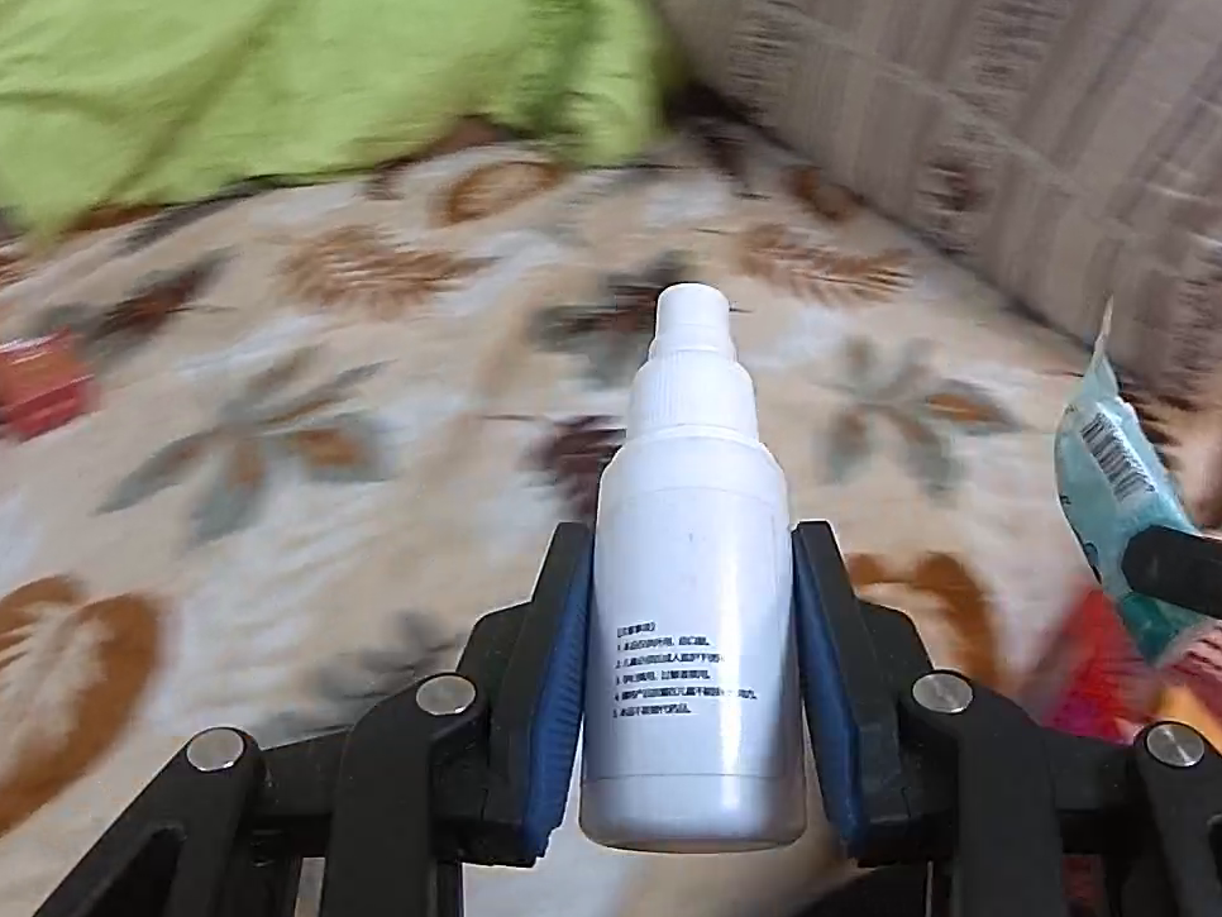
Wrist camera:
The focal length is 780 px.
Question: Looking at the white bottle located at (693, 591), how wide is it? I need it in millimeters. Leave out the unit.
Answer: 29

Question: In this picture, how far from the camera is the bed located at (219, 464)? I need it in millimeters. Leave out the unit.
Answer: 333

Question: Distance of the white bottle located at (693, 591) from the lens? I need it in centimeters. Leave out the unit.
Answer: 9.9

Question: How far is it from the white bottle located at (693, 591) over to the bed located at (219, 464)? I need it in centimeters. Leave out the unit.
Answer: 33.4

